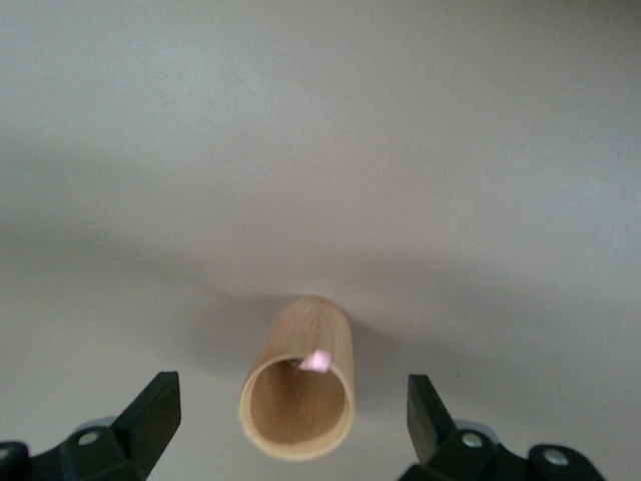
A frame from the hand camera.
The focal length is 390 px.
Let me know the depth of pixel (511, 417). Use cm. Use a full sentence. -> The depth of pixel (511, 417) is 39.3 centimeters.
Depth reading at pixel (456, 376)? Use cm. Use a full sentence. -> Along the camera's viewing axis, pixel (456, 376) is 38.7 centimeters out.
Can you measure pixel (511, 417) to pixel (621, 302)? Use cm. Use a full sentence. -> Between pixel (511, 417) and pixel (621, 302), the distance is 15.5 centimeters.
i need the depth for pixel (110, 209)
Use cm. Use a full sentence. -> Pixel (110, 209) is at a depth of 37.2 centimeters.
Is it more than 50 centimeters from the camera to pixel (98, 130)? -> no
If I'm looking through this camera, how far away is pixel (621, 302)? Use cm. Use a full sentence. -> Measured from the camera, pixel (621, 302) is 36.5 centimeters away.
Give me the depth of pixel (531, 125). Use cm. Use a full sentence. -> The depth of pixel (531, 125) is 34.0 centimeters.
